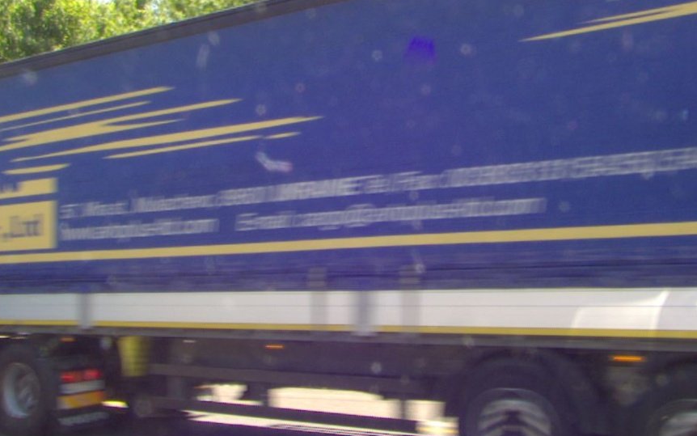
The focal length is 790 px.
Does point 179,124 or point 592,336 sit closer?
point 592,336

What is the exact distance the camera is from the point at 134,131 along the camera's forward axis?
7.89 meters

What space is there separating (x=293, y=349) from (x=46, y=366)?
3073 millimetres

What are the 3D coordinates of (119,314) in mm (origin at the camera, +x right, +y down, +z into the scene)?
(-2285, 929, 7862)

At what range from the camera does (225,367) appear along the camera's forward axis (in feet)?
25.6

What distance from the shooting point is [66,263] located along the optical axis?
27.2ft

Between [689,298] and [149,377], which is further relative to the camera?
[149,377]

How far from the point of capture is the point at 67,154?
840 cm

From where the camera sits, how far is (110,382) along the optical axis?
834 centimetres

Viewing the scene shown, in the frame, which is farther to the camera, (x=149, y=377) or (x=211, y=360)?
(x=149, y=377)

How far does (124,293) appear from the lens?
7.84 meters

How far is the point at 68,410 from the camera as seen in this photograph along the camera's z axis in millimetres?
8193

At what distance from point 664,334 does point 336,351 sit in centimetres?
292

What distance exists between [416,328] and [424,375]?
0.68 m

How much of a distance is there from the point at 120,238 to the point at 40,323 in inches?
56.8

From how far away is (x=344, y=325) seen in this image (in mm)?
6453

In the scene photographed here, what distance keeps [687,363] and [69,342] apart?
677cm

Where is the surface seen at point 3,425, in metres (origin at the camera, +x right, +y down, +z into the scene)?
(-4.13, 2.40, 9.35)

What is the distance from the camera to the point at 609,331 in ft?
17.5

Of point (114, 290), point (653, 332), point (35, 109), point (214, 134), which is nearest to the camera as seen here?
point (653, 332)

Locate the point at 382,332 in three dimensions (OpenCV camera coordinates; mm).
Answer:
(270, 878, 6254)

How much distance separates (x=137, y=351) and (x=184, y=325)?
68.3 inches

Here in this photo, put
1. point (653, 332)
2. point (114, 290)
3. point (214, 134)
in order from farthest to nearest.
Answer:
point (114, 290) > point (214, 134) > point (653, 332)
